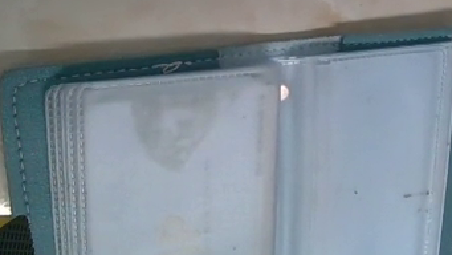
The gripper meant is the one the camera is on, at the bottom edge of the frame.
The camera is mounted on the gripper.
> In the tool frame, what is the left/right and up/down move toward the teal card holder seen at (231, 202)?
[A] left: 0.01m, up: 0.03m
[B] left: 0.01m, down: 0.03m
[B]
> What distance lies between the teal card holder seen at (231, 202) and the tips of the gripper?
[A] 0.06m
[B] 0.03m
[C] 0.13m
[A]
